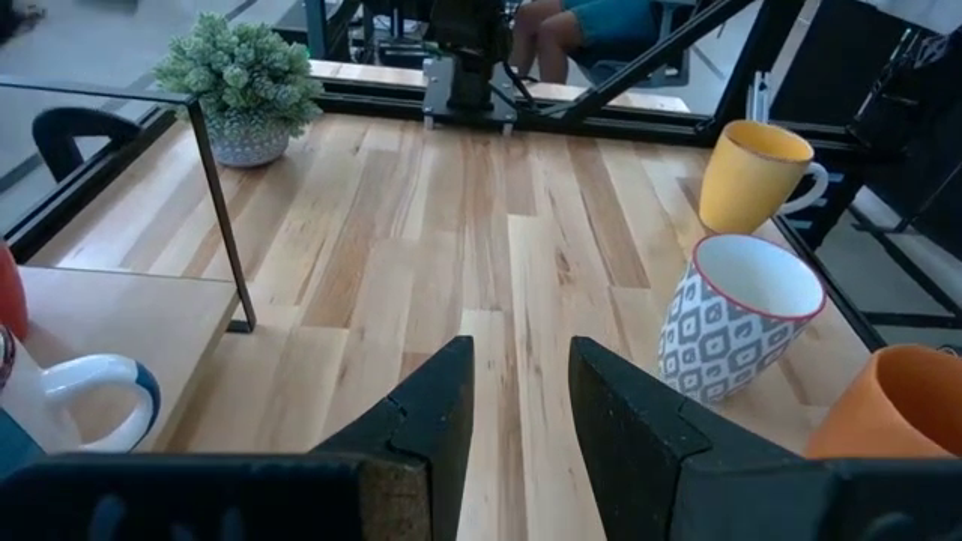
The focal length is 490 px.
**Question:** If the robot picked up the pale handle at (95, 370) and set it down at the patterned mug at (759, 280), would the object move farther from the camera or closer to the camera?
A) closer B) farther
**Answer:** B

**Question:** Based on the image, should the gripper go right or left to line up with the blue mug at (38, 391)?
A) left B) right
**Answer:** A

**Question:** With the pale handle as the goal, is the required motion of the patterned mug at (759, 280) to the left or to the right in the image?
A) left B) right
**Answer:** A

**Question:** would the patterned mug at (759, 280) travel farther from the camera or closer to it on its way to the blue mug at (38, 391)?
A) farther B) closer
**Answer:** B

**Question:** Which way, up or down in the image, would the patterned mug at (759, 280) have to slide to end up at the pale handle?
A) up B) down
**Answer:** B

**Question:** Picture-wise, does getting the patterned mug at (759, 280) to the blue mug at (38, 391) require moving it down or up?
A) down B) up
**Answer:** A

